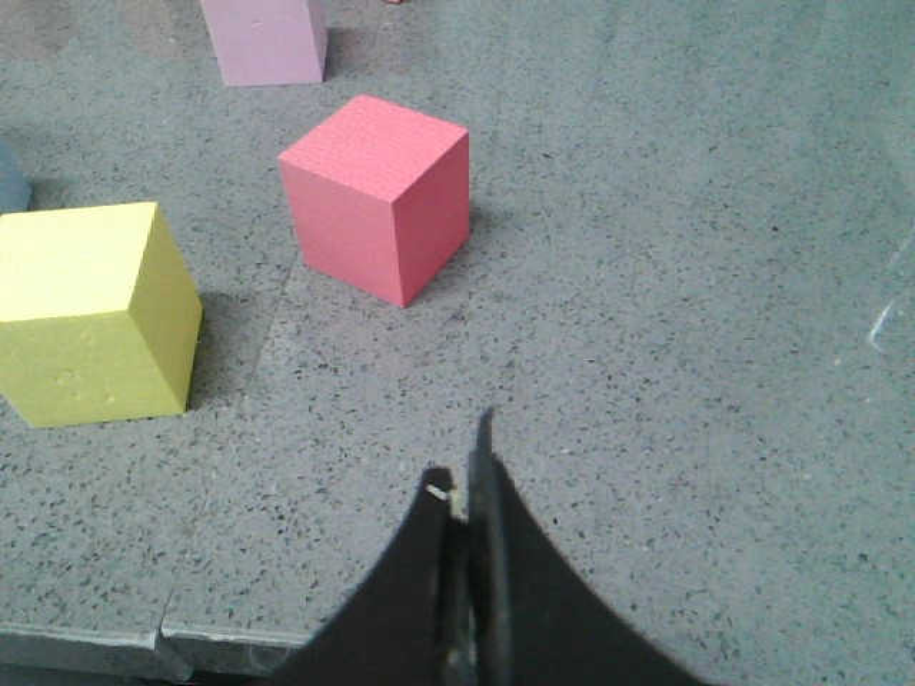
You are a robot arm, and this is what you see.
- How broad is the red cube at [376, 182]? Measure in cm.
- 9.6 cm
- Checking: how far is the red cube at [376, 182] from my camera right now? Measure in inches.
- 11.3 in
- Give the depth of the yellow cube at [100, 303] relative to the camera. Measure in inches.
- 9.6 in
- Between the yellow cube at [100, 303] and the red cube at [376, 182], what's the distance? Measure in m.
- 0.112 m
